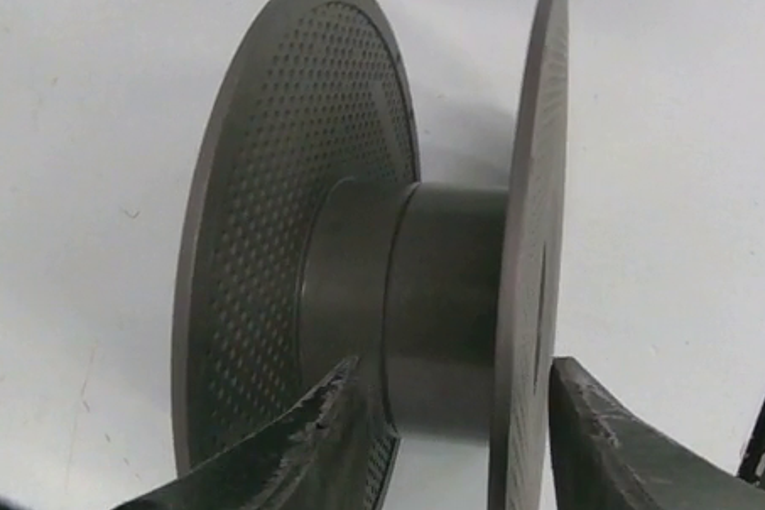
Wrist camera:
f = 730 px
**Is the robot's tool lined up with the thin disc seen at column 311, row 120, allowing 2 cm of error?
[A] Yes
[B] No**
B

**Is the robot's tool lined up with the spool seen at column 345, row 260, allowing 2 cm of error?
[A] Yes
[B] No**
B

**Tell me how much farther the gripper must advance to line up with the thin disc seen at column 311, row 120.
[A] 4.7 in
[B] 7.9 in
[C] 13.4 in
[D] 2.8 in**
D

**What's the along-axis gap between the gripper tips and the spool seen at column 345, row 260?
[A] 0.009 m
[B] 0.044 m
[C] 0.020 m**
B

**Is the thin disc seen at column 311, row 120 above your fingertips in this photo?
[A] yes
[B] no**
A

